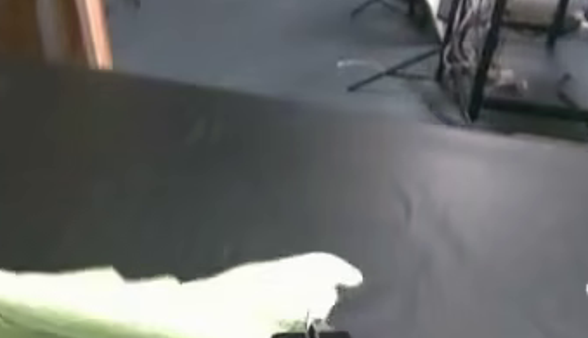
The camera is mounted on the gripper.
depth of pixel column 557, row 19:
3178 mm
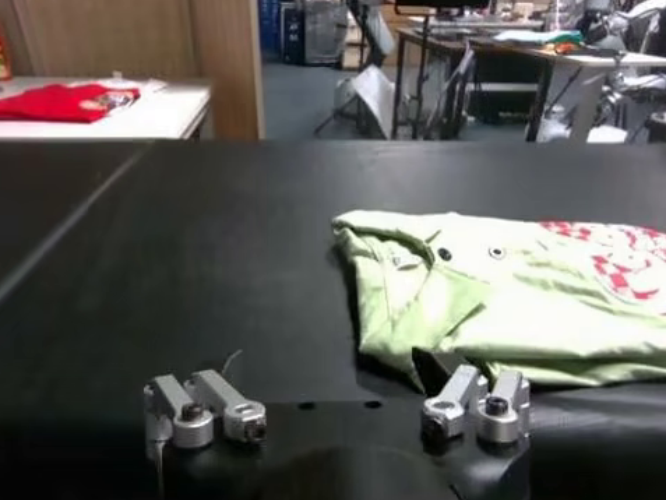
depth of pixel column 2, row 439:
266 mm
